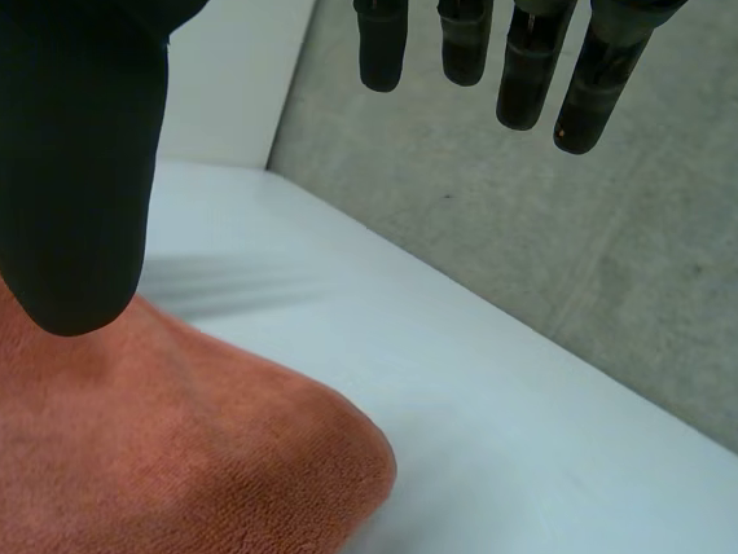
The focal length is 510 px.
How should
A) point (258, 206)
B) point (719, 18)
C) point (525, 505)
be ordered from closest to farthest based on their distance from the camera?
point (525, 505)
point (719, 18)
point (258, 206)

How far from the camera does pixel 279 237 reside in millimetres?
623

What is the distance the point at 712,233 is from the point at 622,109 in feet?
0.545

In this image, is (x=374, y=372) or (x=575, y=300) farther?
(x=575, y=300)

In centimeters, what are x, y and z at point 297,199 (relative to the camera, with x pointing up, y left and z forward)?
(12.2, 11.3, 80.4)

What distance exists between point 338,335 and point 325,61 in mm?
563

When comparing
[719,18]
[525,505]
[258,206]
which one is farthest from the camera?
[258,206]

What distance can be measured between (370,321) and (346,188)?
0.379 metres

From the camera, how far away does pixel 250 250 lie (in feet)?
1.814

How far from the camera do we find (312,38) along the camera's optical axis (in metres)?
0.846

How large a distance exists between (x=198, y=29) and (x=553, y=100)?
0.492 meters

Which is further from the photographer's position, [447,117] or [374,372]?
[447,117]

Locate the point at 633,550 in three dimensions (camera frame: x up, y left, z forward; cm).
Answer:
(-18.1, -17.5, 34.0)

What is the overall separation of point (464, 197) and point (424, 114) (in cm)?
13.7

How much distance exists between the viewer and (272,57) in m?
0.815

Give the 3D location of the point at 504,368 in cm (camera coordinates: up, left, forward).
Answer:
(-9.1, -13.5, 51.5)

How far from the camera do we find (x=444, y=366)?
47.1 centimetres

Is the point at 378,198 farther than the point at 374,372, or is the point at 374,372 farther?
the point at 378,198

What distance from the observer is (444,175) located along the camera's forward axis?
716 millimetres

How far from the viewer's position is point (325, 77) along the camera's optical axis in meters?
0.837

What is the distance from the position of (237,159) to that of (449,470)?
675 mm

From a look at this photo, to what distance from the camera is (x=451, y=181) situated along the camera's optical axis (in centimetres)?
70.9

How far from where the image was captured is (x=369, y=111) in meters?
0.786
